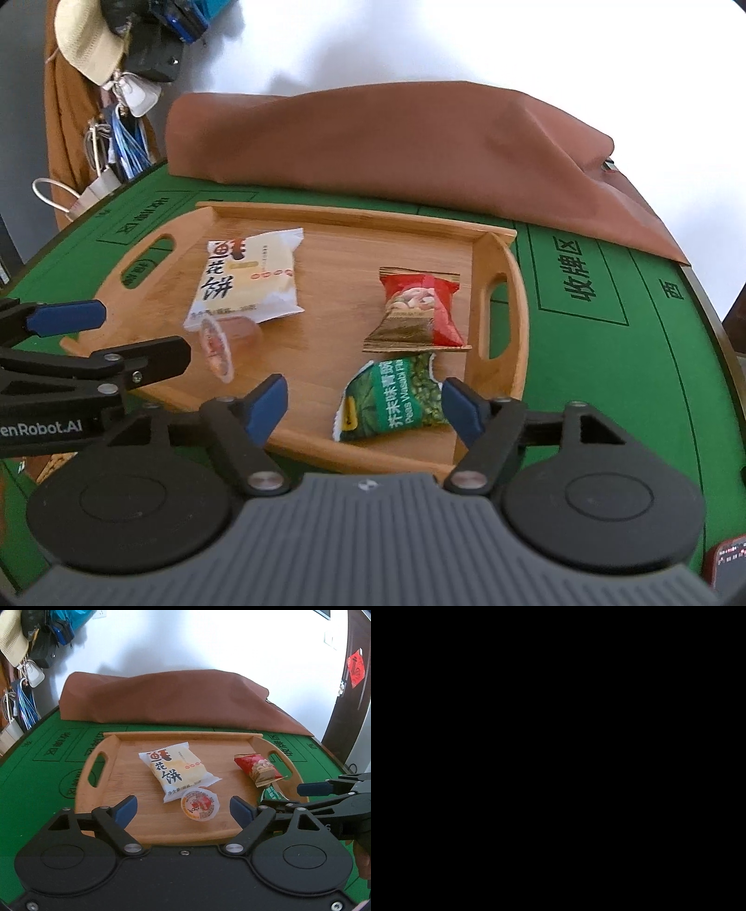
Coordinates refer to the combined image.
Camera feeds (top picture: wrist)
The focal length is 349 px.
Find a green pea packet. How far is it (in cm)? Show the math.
Location: (396, 401)
Endpoints: (379, 361), (391, 432)
Size in pixels = sqrt((391 - 379)^2 + (432 - 361)^2) = 72 px
Actual size ≈ 4.2 cm
Depth = focal length * actual size / size in pixels = 349 * 4.2 / 72 = 20.4 cm
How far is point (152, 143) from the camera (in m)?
0.879
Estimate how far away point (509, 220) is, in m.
0.394
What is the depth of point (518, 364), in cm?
19.0
